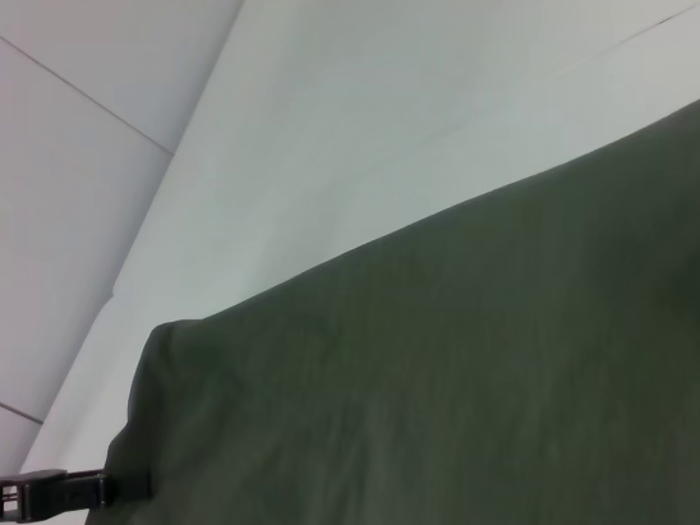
- farther item, the spot at pixel 450,494 vs the spot at pixel 5,325: the spot at pixel 5,325
- farther from viewpoint the spot at pixel 672,381 vs the spot at pixel 132,76: the spot at pixel 132,76
- farthest of the spot at pixel 639,519 and the spot at pixel 3,114: the spot at pixel 3,114
- the spot at pixel 450,494 / the spot at pixel 132,76 distance: 0.855 m
- the spot at pixel 3,114–the spot at pixel 5,325 distance: 0.251 m
- the spot at pixel 238,418 distance from viewpoint: 0.498 m
- the spot at pixel 672,381–the spot at pixel 639,519 distance: 0.049 m
